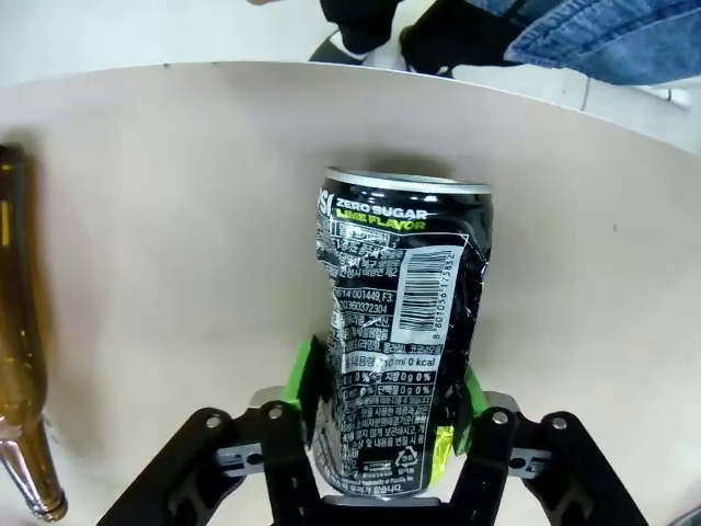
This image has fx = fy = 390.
How much more depth does point <449, 139> have than the dented can at <400, 330>, in centimetres?
2.6
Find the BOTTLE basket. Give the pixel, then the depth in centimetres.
BOTTLE basket not visible
